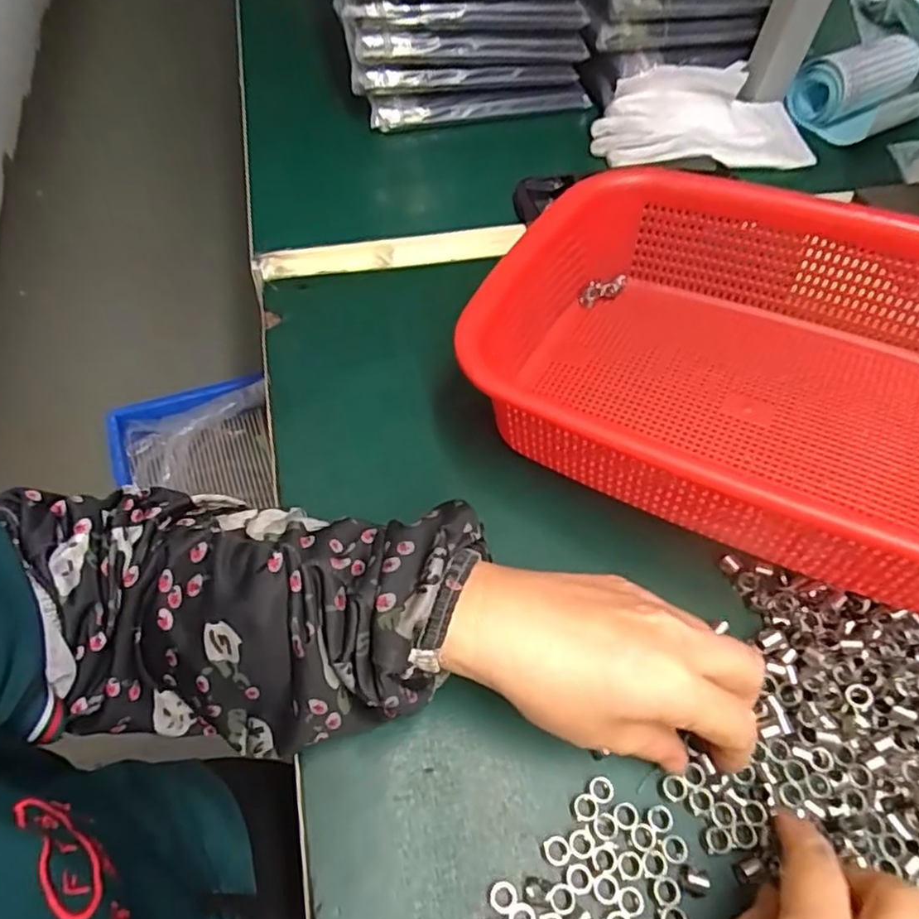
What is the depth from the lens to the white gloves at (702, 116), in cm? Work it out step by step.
Edges: (589, 147), (813, 153)
Actual size parallel to the image plane ≈ 18.2 cm
Size in pixels = √((813 - 589)² + (153 - 147)²) = 224 px
Focal length ≈ 640 px
Distance from the camera = focal length × actual size / size in pixels = 640 × 18.2 / 224 = 52.0 cm
